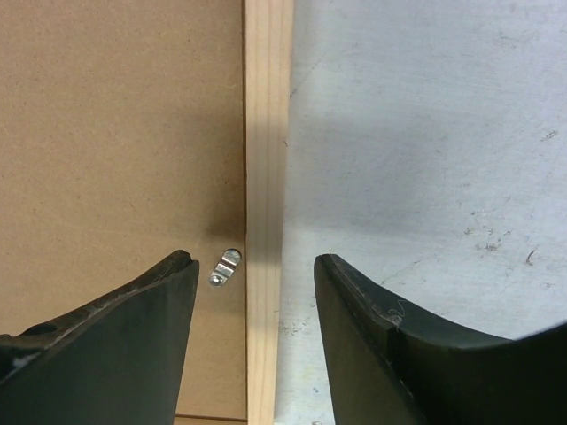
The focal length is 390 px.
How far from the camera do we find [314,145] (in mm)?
157

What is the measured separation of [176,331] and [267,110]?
0.271 ft

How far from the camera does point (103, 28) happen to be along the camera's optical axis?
0.442 feet

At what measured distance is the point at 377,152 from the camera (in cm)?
15.8

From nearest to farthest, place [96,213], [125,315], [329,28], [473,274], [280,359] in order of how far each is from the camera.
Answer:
1. [125,315]
2. [329,28]
3. [96,213]
4. [473,274]
5. [280,359]

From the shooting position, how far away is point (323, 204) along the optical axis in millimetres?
169

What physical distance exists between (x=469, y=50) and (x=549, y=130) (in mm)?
47

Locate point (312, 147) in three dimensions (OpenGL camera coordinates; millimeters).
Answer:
(11, 26, -157)

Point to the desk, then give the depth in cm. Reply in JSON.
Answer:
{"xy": [464, 133], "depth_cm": 15.4}

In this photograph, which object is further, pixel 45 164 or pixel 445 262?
pixel 445 262

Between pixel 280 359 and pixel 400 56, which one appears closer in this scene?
pixel 400 56

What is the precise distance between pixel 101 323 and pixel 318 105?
110mm

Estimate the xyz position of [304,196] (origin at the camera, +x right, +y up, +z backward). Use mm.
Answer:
(9, 7, -168)

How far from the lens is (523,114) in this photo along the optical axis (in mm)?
151

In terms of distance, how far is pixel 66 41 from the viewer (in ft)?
0.448

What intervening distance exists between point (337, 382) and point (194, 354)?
119mm

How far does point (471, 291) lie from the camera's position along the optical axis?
19.0 cm

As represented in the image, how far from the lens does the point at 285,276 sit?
7.38 inches
